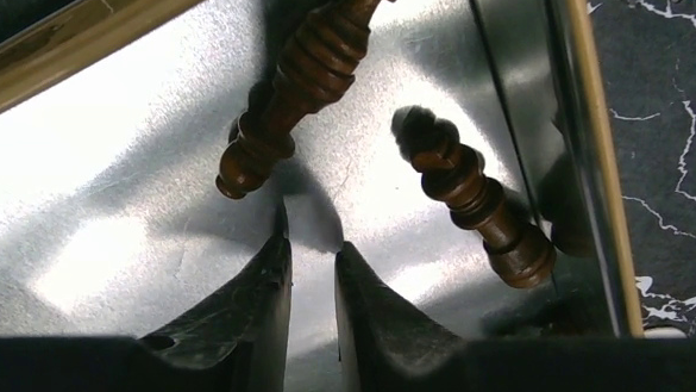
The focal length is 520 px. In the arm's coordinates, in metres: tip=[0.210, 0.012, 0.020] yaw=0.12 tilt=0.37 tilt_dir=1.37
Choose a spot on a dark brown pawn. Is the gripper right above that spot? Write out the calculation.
Dark brown pawn: pixel (325, 47)
Spot straight below the gripper: (307, 241)
Gap right in the image ≈ 0.002 m
Gap up in the image ≈ 0.063 m
Image right, in the arm's axes = (cos(yaw), sin(yaw)) = (cos(0.12), sin(0.12)) = (0.993, 0.120)
Image up, in the arm's axes = (-sin(yaw), cos(yaw)) = (-0.120, 0.993)
Move = gap right * image right + gap up * image up = 0.002 * (0.993, 0.120) + 0.063 * (-0.120, 0.993) = (-0.006, 0.063) m
New position = tip + move = (0.210, 0.012) + (-0.006, 0.063) = (0.204, 0.075) m
Distance to move = sqrt((-0.006)^2 + 0.063^2) = 0.063 m
Lined up (within 0.02 m)? 0.063 >= 0.02, so no
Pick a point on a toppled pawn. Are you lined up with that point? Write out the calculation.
Toppled pawn: pixel (444, 160)
Spot straight below the gripper: (307, 241)
Gap right in the image ≈ 0.032 m
Gap up in the image ≈ 0.033 m
Image right, in the arm's axes = (cos(yaw), sin(yaw)) = (cos(0.12), sin(0.12)) = (0.993, 0.120)
Image up, in the arm's axes = (-sin(yaw), cos(yaw)) = (-0.120, 0.993)
Move = gap right * image right + gap up * image up = 0.032 * (0.993, 0.120) + 0.033 * (-0.120, 0.993) = (0.028, 0.037) m
New position = tip + move = (0.210, 0.012) + (0.028, 0.037) = (0.238, 0.049) m
Distance to move = sqrt(0.028^2 + 0.037^2) = 0.046 m
Lined up (within 0.02 m)? 0.046 >= 0.02, so no
